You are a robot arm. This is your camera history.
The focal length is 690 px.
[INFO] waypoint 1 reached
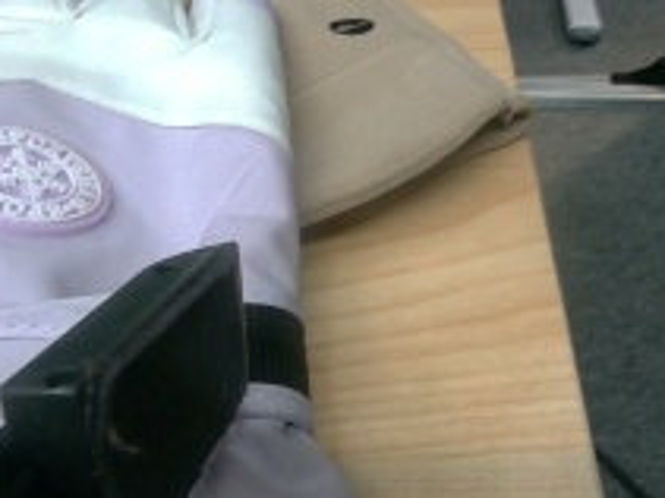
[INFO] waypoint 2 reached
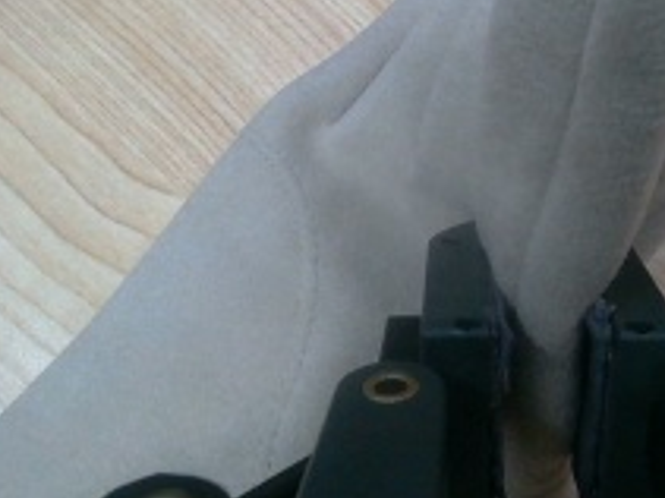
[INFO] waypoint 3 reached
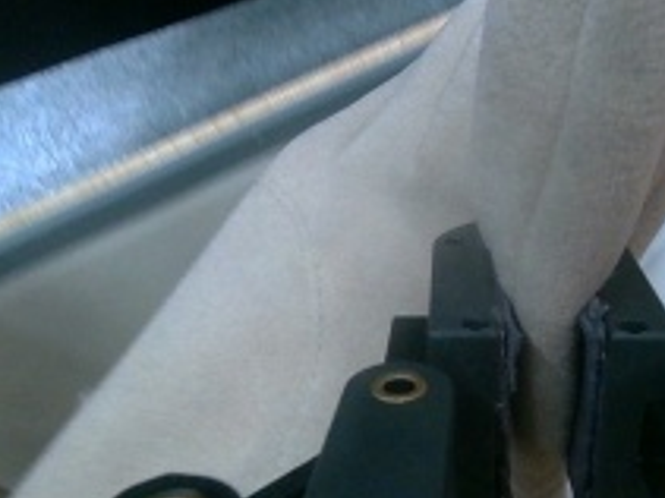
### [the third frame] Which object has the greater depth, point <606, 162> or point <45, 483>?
Point <45, 483>.

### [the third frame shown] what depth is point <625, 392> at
About 70 millimeters.

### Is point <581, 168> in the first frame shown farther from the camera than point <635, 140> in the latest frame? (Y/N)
Y.

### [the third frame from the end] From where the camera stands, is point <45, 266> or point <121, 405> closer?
Point <121, 405>.

